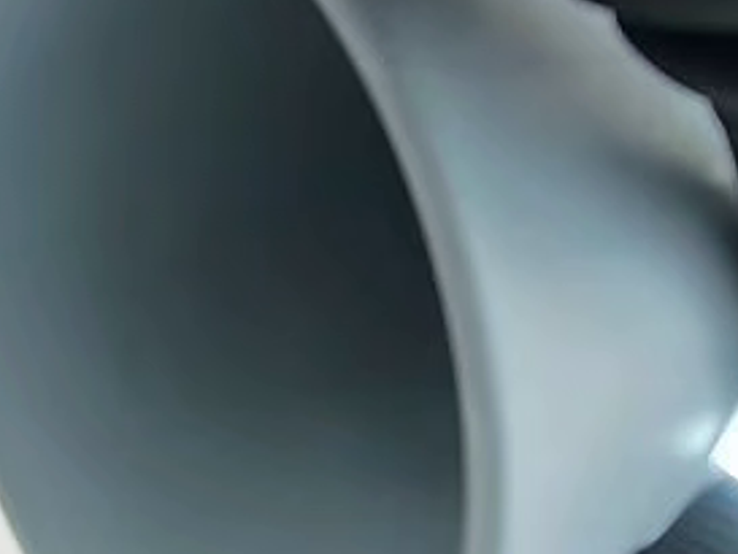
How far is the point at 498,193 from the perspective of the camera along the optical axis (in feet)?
0.258

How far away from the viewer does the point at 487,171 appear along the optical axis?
0.258ft

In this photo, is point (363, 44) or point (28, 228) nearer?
point (363, 44)

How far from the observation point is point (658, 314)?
90mm

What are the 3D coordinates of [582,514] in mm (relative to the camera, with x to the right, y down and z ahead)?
(22, 25, 92)

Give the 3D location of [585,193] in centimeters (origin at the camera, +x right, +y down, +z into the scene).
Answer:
(2.1, -0.8, 8.5)

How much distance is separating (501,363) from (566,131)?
2.7cm

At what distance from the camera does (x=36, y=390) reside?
131 millimetres

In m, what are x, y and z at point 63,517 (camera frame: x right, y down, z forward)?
(-0.047, 0.037, 0.128)

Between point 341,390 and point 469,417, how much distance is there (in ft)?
0.259

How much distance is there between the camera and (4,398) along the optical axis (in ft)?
0.422

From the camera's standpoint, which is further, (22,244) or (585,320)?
(22,244)

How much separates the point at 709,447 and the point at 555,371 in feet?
0.109

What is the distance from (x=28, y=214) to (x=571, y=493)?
9.3cm

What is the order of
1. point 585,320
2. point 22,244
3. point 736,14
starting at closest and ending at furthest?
point 736,14, point 585,320, point 22,244

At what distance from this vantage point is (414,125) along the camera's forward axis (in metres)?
0.076

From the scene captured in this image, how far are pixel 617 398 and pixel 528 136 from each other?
2.8 cm

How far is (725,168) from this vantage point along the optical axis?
0.099m

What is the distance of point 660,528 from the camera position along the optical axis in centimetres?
10.8

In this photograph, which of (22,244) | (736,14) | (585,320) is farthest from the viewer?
(22,244)

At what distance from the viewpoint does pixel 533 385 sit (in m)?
0.079

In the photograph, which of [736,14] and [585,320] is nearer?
[736,14]
